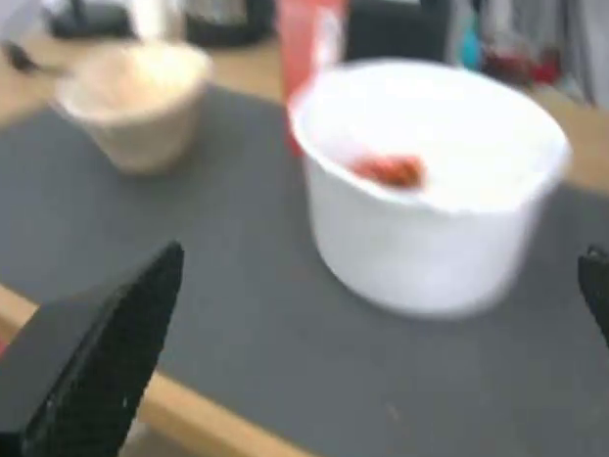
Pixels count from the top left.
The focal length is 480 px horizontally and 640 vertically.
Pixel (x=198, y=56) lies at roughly 0.613 metres from the camera.
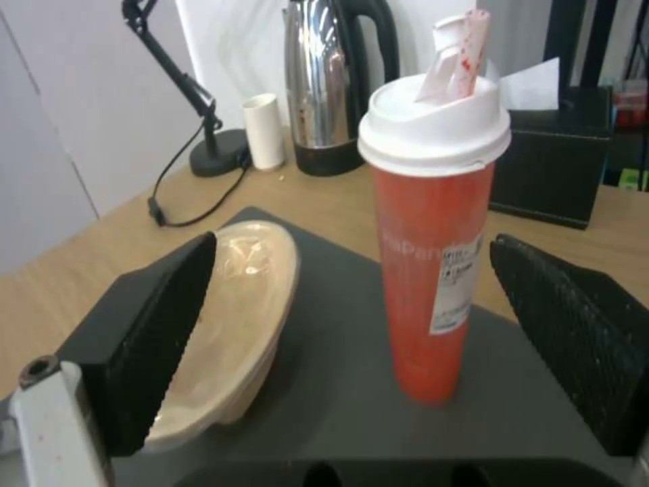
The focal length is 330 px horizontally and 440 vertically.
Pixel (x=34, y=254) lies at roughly 0.946 metres from the camera.
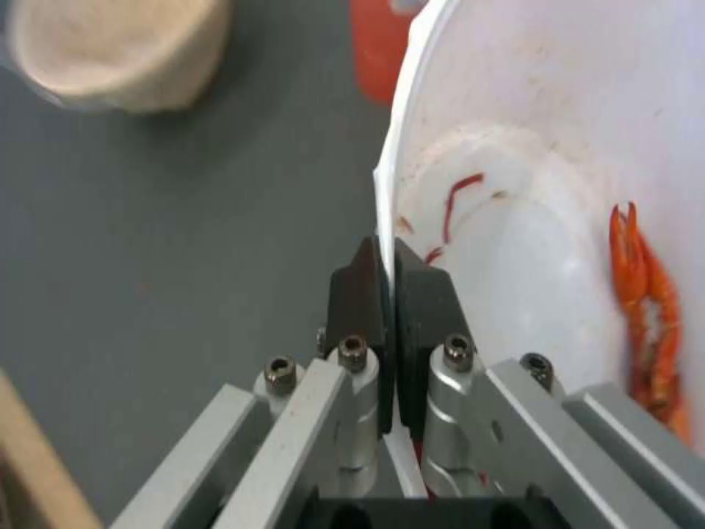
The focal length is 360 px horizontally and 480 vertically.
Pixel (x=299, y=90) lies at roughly 0.309 metres from the camera.
